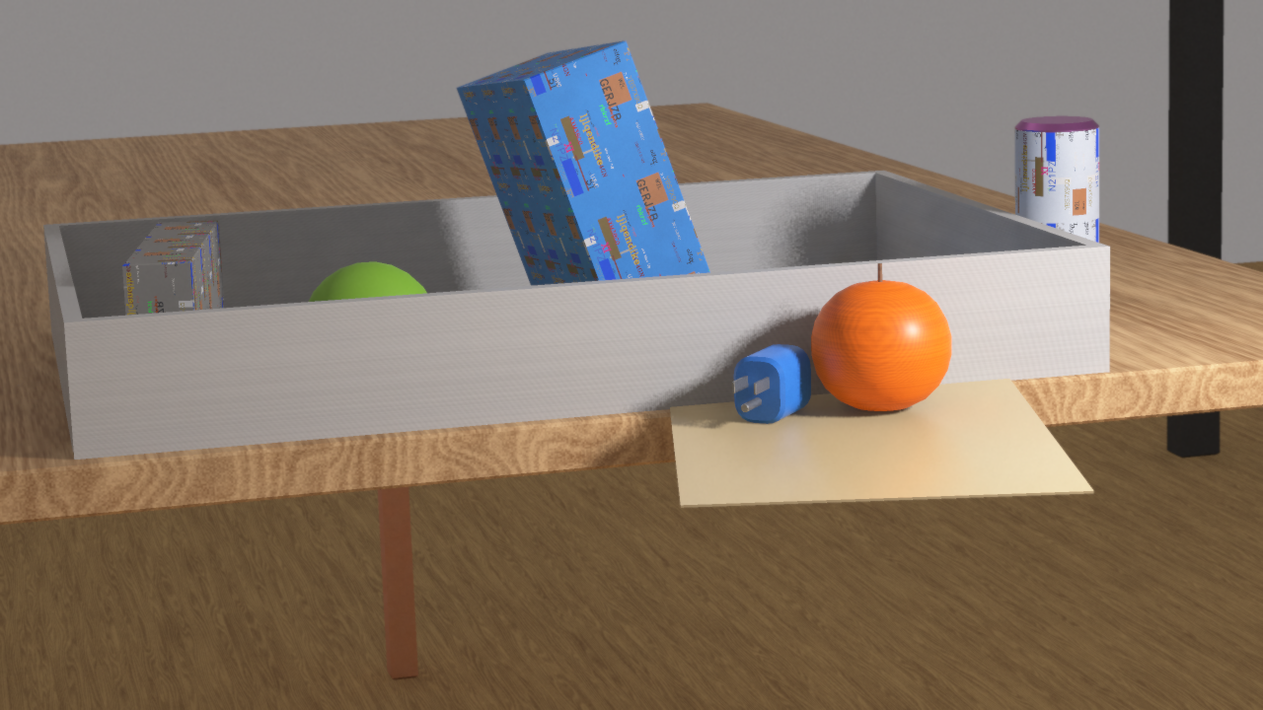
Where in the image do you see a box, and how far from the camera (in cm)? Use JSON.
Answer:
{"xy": [582, 169], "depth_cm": 152.7}

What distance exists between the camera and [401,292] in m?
1.52

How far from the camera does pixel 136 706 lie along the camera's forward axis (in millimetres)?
3529

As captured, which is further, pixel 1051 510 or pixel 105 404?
pixel 1051 510

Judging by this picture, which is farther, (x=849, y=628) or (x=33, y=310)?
(x=849, y=628)

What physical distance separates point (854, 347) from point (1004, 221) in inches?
11.06

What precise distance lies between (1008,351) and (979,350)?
0.02 meters

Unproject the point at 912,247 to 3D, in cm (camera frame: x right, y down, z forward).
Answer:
(19.7, -7.6, 185.7)

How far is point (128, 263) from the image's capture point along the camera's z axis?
1518 millimetres

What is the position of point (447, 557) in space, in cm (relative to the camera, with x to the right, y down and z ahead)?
(-29.2, 32.2, 421.4)

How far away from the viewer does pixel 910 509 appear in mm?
4416

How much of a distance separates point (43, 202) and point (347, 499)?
7.053ft

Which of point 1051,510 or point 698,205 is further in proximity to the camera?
point 1051,510

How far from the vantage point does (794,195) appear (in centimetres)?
191.0

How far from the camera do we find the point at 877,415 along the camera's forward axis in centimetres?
146.4

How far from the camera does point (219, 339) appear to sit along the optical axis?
1436mm

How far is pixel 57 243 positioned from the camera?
1.71m

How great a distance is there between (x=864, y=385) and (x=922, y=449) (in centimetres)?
7.5
